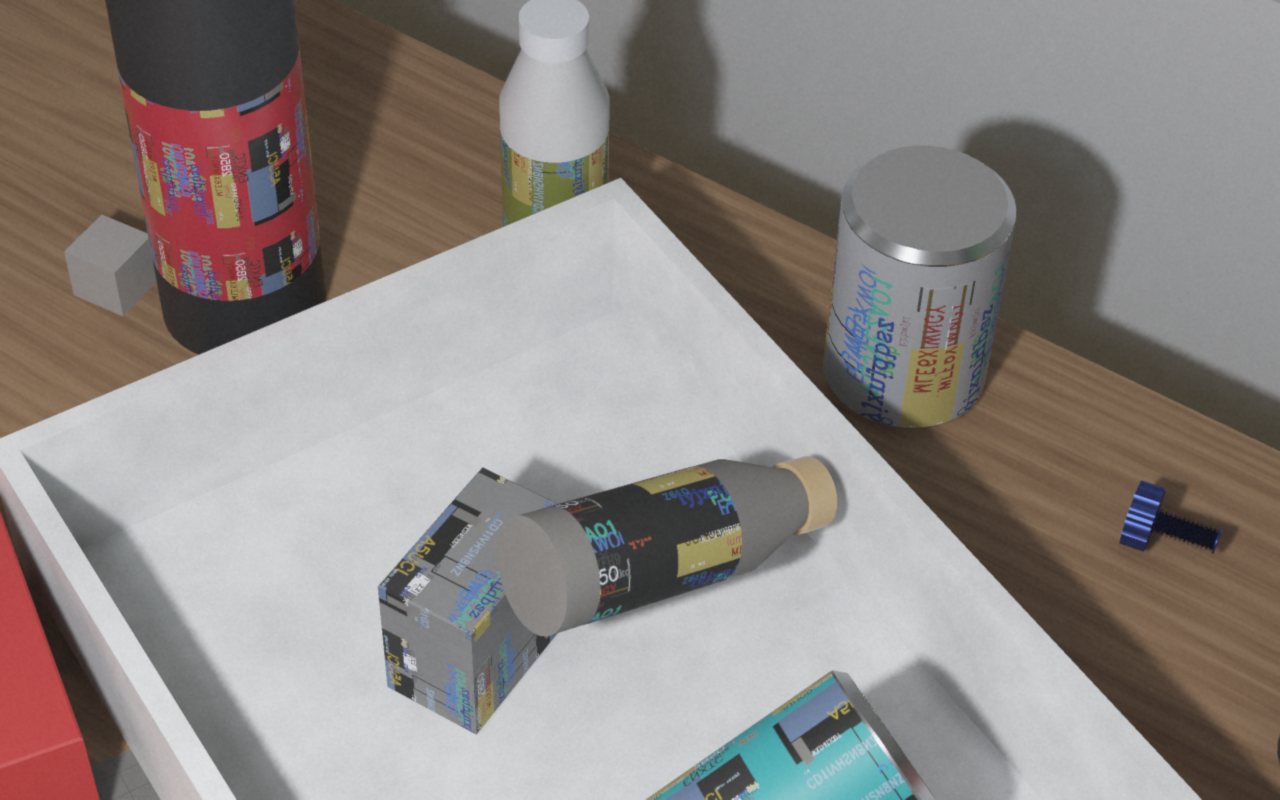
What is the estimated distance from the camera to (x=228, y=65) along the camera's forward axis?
37.63 inches

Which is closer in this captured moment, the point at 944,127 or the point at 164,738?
the point at 164,738

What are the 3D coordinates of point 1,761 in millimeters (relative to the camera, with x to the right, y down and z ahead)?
(-232, 131, 861)

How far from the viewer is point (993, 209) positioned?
99.8cm

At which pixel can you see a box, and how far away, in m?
[459, 609], 0.899 m

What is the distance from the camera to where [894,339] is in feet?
3.335

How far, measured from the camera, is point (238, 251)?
103.0 cm

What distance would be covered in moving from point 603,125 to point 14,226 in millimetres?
302

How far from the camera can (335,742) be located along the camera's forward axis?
93.8cm

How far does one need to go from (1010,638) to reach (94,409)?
376 millimetres

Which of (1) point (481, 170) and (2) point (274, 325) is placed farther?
(1) point (481, 170)

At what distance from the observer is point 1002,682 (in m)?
0.916

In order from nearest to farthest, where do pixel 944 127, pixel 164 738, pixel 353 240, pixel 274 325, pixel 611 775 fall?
pixel 164 738, pixel 611 775, pixel 274 325, pixel 353 240, pixel 944 127

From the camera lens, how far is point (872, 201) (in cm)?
100.0

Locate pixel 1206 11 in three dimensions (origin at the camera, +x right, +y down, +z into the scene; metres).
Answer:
(0.264, -0.181, 1.102)

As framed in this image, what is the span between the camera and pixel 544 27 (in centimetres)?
100.7

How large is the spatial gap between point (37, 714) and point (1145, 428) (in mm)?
499

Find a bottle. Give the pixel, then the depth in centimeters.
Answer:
(656, 538), 89.2 centimeters

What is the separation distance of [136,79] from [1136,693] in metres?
0.479
